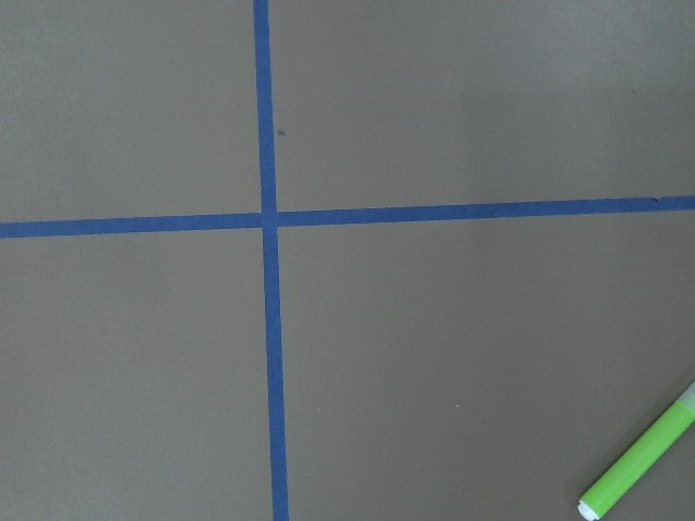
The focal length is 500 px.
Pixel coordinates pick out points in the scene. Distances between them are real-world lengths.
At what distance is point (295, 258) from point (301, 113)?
0.327 ft

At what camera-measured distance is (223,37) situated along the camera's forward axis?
344 millimetres

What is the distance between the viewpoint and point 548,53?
0.356 meters

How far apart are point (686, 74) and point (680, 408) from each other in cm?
23.6

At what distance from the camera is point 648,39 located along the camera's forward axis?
0.360 meters

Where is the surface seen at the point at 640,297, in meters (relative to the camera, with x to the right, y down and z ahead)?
(0.203, 0.025, 0.349)

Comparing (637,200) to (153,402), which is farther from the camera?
(637,200)

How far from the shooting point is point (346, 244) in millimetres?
341

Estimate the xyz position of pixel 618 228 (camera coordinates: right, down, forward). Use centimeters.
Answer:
(18.9, -2.4, 35.1)

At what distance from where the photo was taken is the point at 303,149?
34.3cm

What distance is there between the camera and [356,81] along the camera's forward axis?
347mm

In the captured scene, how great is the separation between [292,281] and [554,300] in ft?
0.589

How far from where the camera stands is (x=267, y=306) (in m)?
0.336

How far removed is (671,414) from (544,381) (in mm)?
87

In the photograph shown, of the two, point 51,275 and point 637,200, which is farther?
point 637,200

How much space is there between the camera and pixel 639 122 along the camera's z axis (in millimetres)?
356

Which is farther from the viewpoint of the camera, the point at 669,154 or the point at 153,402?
the point at 669,154

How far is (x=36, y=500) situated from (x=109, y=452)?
0.055 m

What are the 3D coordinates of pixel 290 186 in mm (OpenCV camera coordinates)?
(-39, -52, 341)

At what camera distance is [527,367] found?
1.125ft

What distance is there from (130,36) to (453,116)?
0.744 ft
